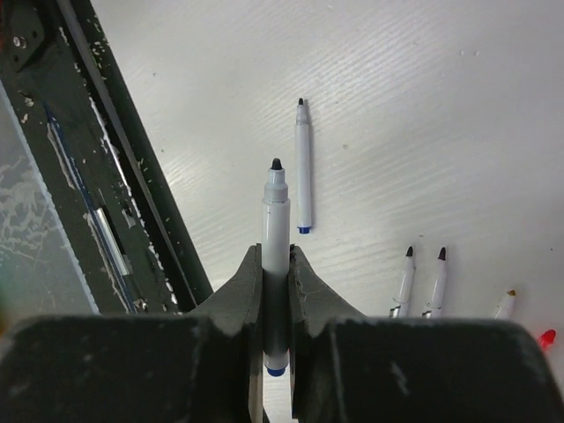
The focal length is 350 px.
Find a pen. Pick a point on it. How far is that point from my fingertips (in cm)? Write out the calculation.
Where the fingertips would meet: at (277, 251), depth ≈ 14.9 cm
Pen: at (275, 250), depth ≈ 10.8 cm
Forward = object depth - fingertip depth = 10.8 - 14.9 = -4.1 cm
Right of the fingertips ≈ 0.0 cm
Down from the fingertips ≈ -0.5 cm
Total distance = √(forward² + right² + down²) = √((-4.1)² + 0.0² + (-0.5)²) = 4.1 cm
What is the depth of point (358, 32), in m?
0.20
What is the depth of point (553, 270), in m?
0.17
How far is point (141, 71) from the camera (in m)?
0.28
